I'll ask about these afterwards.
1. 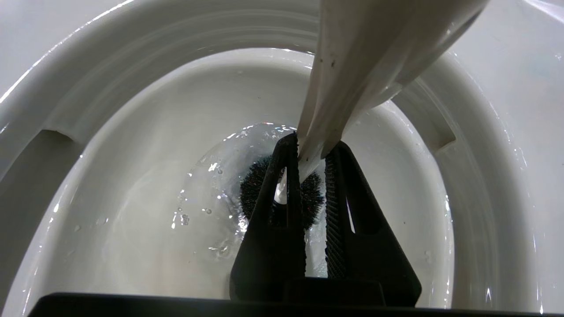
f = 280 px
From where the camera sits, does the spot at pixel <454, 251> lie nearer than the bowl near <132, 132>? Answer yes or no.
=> Yes.
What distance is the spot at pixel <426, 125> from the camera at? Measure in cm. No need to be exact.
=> 22cm.
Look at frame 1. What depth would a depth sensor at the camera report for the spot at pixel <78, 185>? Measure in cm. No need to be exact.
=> 20cm.
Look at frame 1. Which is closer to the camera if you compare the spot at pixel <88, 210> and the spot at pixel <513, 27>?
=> The spot at pixel <513, 27>.
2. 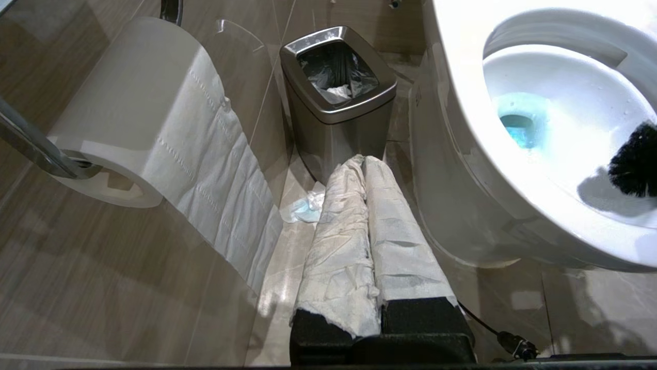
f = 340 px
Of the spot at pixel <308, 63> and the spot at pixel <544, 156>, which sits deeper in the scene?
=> The spot at pixel <308, 63>.
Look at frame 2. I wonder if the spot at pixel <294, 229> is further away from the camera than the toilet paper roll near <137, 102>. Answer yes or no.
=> Yes.
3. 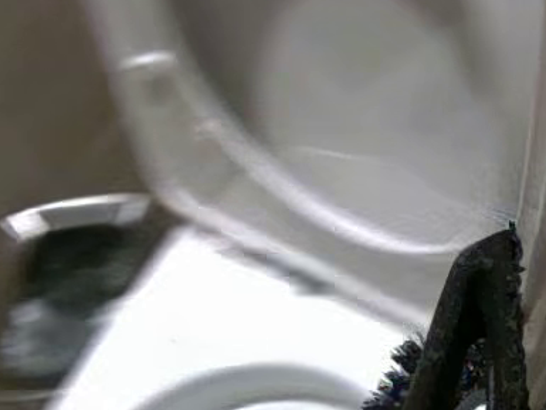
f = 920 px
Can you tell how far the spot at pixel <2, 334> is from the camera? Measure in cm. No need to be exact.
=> 94cm.
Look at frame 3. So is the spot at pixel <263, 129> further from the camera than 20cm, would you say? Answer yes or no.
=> Yes.
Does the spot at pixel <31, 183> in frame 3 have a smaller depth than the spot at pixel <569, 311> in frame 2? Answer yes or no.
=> No.
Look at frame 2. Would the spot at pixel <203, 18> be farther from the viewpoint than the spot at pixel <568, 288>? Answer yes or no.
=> No.
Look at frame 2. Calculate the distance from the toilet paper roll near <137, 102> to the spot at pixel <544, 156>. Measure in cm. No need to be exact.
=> 65cm.
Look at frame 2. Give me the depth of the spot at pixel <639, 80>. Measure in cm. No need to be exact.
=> 53cm.
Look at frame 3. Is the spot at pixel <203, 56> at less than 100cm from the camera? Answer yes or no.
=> Yes.
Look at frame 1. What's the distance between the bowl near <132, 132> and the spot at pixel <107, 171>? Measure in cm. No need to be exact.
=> 4cm.
